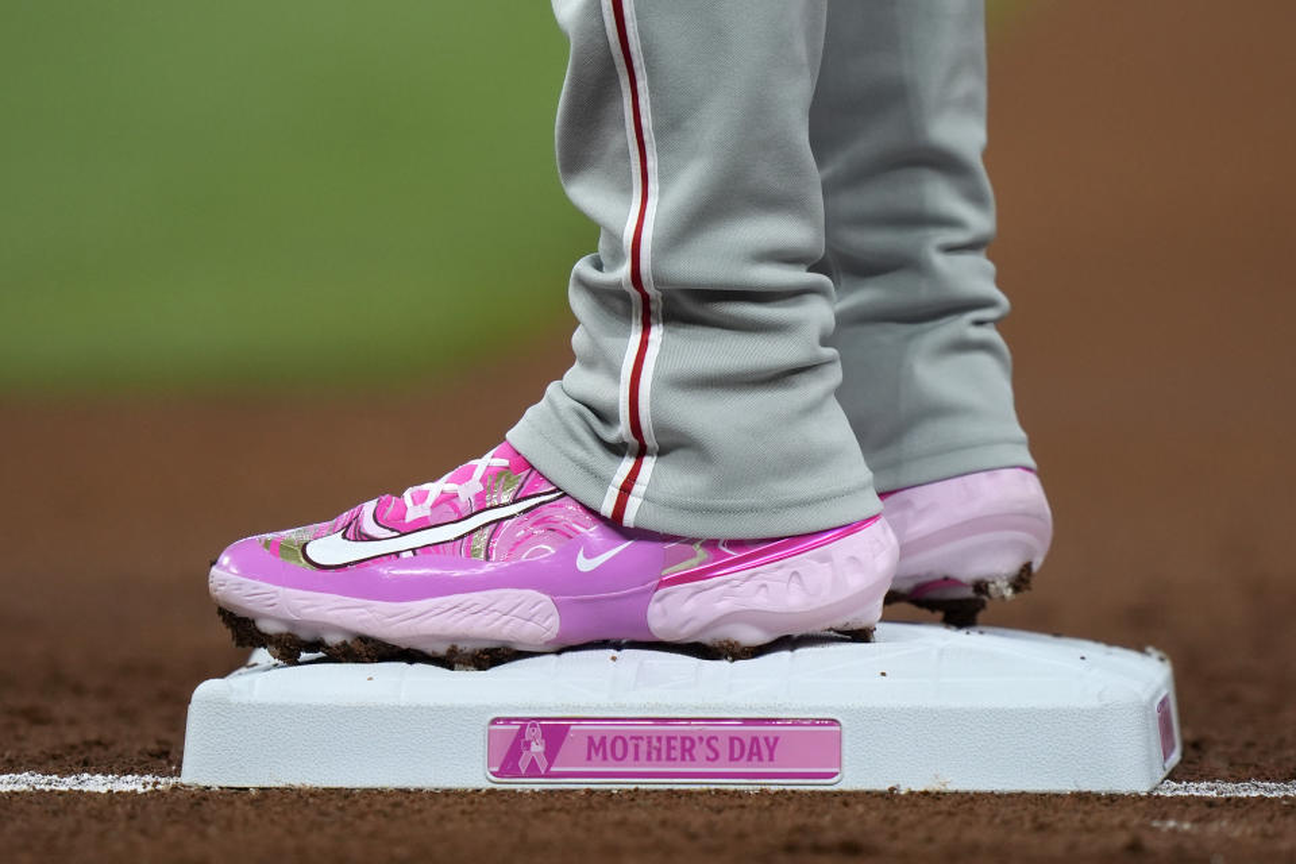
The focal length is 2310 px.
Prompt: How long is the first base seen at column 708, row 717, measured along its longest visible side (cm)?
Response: ~45.0 cm.

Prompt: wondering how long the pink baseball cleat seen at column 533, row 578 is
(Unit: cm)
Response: ~32.4 cm.

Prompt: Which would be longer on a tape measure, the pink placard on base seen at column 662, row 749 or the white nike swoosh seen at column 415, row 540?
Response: The pink placard on base.

